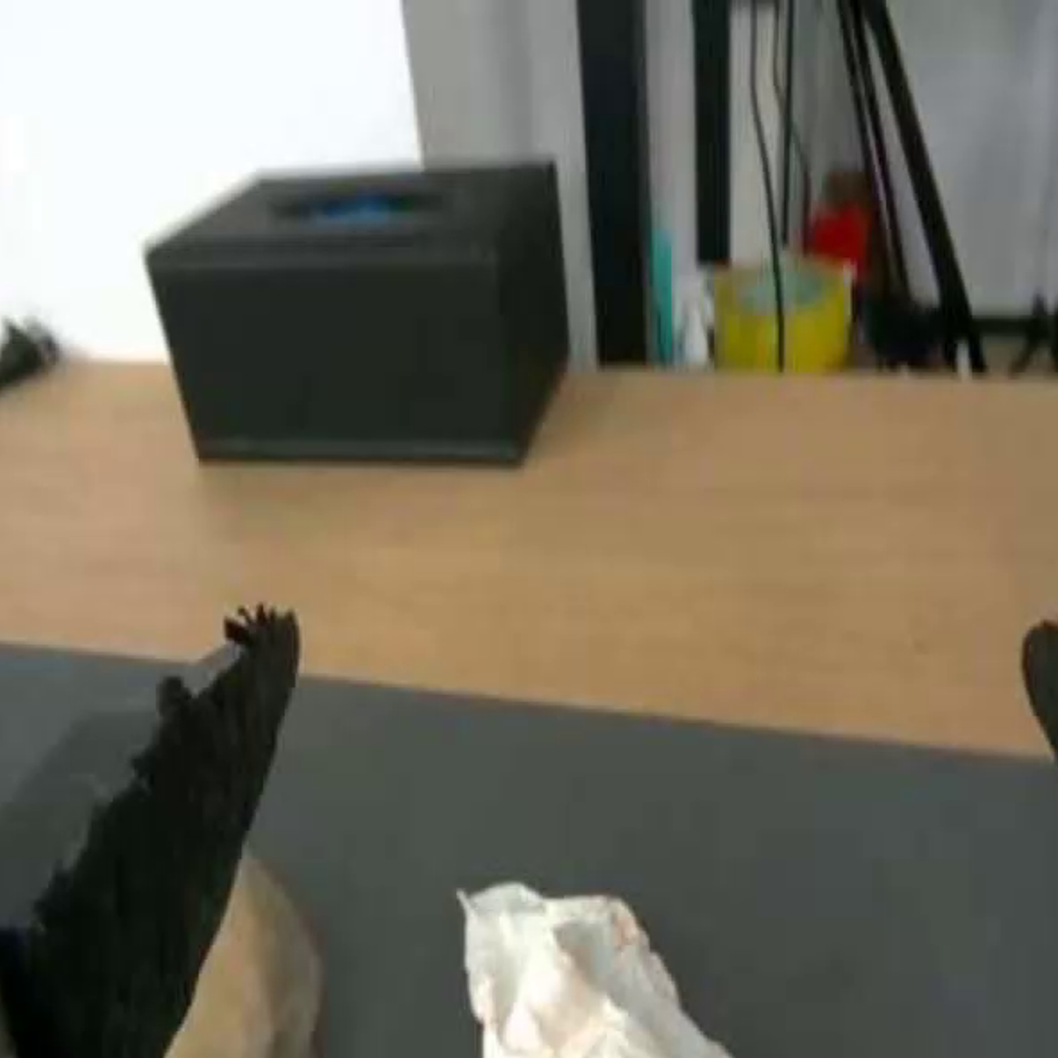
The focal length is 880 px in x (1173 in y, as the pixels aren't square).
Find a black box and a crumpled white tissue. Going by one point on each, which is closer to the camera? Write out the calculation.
Black box: at (362, 303), depth ≈ 44.1 cm
Crumpled white tissue: at (604, 1055), depth ≈ 21.2 cm
Depths: 21.2 < 44.1
Closer to the camera: crumpled white tissue
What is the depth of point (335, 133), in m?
0.535
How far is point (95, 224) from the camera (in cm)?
60.8
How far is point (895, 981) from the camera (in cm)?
25.5
